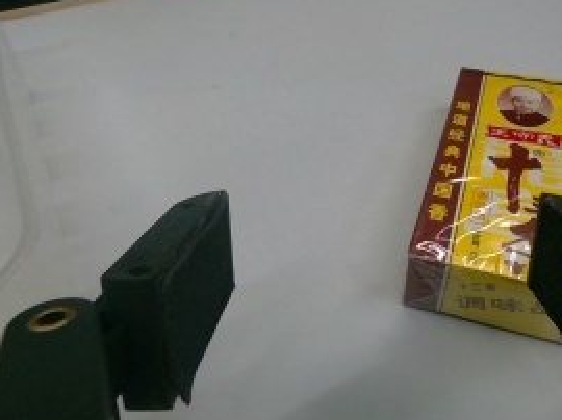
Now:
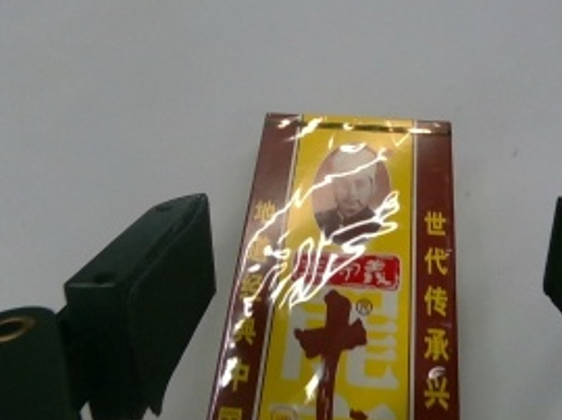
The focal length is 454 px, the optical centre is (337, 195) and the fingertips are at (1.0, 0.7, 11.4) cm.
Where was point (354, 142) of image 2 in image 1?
[525, 85]
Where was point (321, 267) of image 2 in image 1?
[506, 133]
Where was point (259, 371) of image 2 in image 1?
[463, 170]
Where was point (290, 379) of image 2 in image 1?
[487, 176]
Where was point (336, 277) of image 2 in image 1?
[516, 138]
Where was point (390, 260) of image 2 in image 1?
[556, 136]
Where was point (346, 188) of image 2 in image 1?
[521, 103]
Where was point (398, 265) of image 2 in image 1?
out of view
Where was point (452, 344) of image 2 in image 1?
out of view
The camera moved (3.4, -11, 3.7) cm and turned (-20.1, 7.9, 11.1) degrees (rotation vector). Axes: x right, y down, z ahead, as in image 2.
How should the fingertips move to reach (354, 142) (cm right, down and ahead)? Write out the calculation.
Same point in image 1: (525, 85)
Lens distortion: small
With the camera's turn undone = (525, 85) rotated by (20.1, -7.9, -11.1) degrees = (437, -132)
Parallax in y = -132 − 142 = -274 px
Pixels from centre = -132 − 195 = -327 px
Depth = (focal length × move down − pixels from centre × move ahead) ÷ parallax = (454 × (-11) − (-327) × 3.7) ÷ (-274) = (-4994 − (-1209.9)) ÷ (-274) = -3784.1 ÷ (-274) = 13.8 cm
Right of the camera = (x − centre x) × depth ÷ focal length = (354 − 337) × 13.8 ÷ 454 = 0.5 cm
Down from the camera = (y − centre y) × depth ÷ focal length = (142 − 195) × 13.8 ÷ 454 = -1.6 cm
Offset = (right, down, depth) − fingertips = (0.5, -1.6, 13.8) − (1.0, 0.7, 11.4) = (-0.5, -2.3, 2.4) cm
Is that point where the fingertips would close? no
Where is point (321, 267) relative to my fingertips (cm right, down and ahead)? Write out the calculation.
Same point in image 1: (506, 133)
Lens distortion: small
With the camera's turn undone = (506, 133) rotated by (20.1, -7.9, -11.1) degrees = (422, -68)
Parallax in y = -68 − 267 = -335 px
Pixels from centre = -68 − 195 = -263 px
Depth = (focal length × move down − pixels from centre × move ahead) ÷ parallax = (454 × (-11) − (-263) × 3.7) ÷ (-335) = (-4994 − (-973.1)) ÷ (-335) = -4020.9 ÷ (-335) = 12.0 cm
Right of the camera = (x − centre x) × depth ÷ focal length = (321 − 337) × 12.0 ÷ 454 = -0.4 cm
Down from the camera = (y − centre y) × depth ÷ focal length = (267 − 195) × 12.0 ÷ 454 = 1.9 cm
Offset = (right, down, depth) − fingertips = (-0.4, 1.9, 12.0) − (1.0, 0.7, 11.4) = (-1.4, 1.2, 0.6) cm
Is that point where the fingertips would close? maybe
